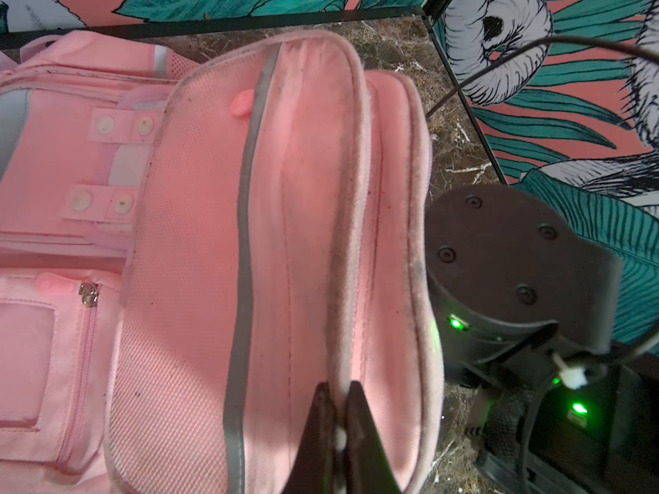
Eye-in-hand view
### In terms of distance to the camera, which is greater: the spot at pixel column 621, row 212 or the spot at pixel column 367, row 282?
Probably the spot at pixel column 621, row 212.

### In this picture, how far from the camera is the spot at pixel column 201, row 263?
I'd estimate 14.2 cm.

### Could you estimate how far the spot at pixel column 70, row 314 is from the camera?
That's 20.0 cm.

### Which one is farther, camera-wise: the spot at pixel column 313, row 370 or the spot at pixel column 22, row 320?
The spot at pixel column 22, row 320 is further.

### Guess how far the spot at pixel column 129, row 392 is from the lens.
Close to 13.5 cm.

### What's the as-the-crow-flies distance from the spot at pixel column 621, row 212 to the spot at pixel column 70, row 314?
About 70.5 cm, straight-line.

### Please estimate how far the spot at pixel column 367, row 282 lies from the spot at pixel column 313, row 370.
3.6 cm

